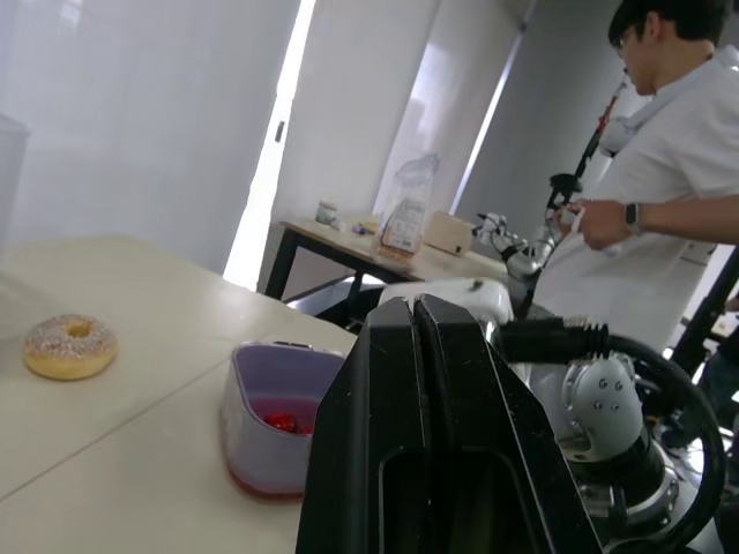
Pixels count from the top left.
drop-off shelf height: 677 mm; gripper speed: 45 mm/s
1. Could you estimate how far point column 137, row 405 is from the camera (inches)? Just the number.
16.6
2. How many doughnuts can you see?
One
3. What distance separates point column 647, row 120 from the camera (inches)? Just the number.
37.1
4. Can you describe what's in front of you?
A sugar-dusted ring of pastry and a translucent container with something red inside sit on a pale table, with a person in a white top, robot arms and a second table with a toaster-like item and a bread bag behind.
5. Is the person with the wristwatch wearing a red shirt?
No
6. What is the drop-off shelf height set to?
677 mm
